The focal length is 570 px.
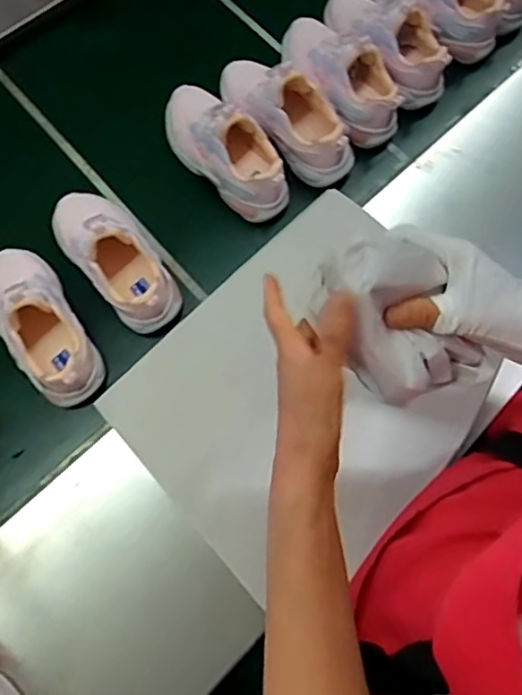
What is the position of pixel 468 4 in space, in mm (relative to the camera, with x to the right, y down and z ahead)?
(286, -467, 717)

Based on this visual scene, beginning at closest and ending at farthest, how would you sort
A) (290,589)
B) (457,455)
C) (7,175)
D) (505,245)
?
(290,589), (457,455), (505,245), (7,175)

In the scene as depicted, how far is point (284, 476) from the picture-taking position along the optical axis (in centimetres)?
36.1

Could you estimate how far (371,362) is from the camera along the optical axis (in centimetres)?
37.1

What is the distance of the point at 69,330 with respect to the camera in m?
0.593

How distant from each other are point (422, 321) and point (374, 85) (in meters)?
0.441

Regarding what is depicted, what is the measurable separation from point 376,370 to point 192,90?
0.482 meters

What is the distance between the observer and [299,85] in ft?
2.050

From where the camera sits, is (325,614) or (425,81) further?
(425,81)

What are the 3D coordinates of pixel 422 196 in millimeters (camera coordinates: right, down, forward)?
(195, -183, 670)

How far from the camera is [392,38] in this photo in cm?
66.0

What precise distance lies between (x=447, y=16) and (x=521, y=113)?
0.160 m

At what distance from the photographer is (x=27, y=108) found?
71.0 cm

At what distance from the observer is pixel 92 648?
59.3 centimetres

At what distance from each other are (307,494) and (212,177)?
428 mm

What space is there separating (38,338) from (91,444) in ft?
0.412

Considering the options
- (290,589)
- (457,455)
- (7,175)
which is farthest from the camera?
(7,175)

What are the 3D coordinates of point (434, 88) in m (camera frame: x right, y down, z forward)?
(0.224, -0.332, 0.690)

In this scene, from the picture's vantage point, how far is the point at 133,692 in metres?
0.590

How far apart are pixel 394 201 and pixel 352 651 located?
47.6 cm

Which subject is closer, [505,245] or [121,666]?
[121,666]

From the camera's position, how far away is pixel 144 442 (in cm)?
59.1

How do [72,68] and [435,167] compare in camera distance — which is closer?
[435,167]
